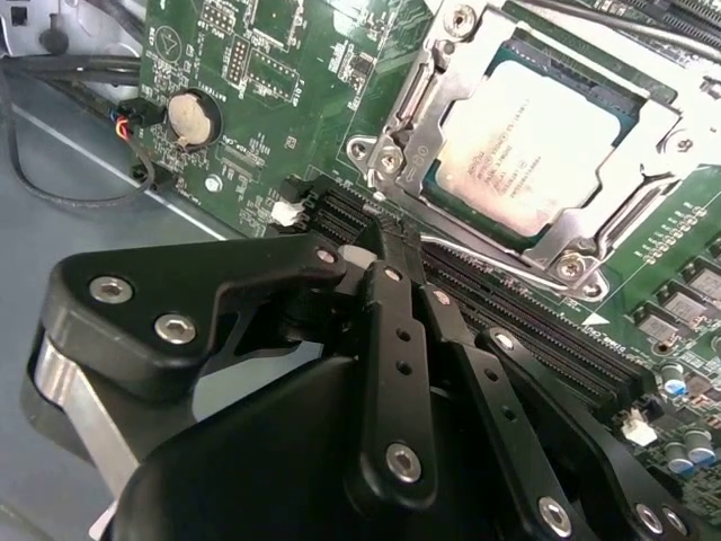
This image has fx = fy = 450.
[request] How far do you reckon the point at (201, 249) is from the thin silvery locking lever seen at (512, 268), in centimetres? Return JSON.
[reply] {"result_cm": 10.9}
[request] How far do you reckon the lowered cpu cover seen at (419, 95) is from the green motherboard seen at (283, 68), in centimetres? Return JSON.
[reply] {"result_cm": 5.1}
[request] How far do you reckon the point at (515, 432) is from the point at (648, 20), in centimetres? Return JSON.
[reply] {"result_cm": 10.8}
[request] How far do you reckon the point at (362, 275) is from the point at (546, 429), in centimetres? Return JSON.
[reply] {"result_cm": 5.7}
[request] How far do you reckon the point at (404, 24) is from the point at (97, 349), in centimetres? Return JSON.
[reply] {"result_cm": 12.2}
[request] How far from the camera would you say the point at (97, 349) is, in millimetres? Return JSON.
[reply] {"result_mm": 66}
